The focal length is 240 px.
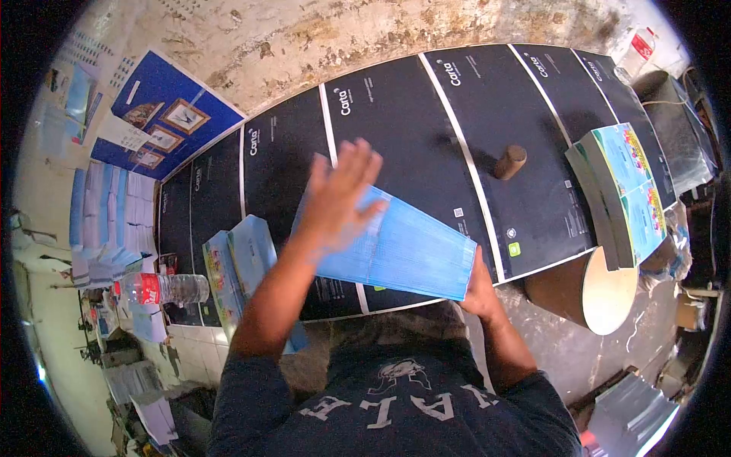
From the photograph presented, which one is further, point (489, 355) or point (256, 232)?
point (256, 232)

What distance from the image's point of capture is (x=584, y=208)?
14.35 inches

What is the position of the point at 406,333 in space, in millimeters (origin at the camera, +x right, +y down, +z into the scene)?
(75, 219, 462)

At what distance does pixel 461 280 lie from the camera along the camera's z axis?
32.6 cm

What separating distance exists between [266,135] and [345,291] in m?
0.47

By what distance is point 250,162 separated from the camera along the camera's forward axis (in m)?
0.58

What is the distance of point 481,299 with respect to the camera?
345 millimetres

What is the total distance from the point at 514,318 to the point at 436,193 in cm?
104.4

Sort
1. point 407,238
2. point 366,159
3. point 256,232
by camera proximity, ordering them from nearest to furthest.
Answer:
1. point 366,159
2. point 407,238
3. point 256,232

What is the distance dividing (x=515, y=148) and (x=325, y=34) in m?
0.49

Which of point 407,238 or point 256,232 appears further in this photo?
point 256,232

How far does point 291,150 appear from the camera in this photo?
0.55 m

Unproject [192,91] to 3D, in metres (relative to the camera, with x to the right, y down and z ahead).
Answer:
(-0.487, -0.379, 0.410)

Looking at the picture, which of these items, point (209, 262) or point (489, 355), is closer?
point (489, 355)

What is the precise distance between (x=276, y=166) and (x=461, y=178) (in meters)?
0.45

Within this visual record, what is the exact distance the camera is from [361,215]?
326mm

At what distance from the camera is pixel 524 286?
1.04m

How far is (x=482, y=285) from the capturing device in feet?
1.13

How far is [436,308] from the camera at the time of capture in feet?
1.60

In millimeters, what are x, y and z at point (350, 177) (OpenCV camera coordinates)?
(-29, -73, 317)

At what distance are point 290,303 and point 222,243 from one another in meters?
0.33

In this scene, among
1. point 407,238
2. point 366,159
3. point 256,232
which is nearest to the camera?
point 366,159

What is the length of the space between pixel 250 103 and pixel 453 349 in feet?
2.74
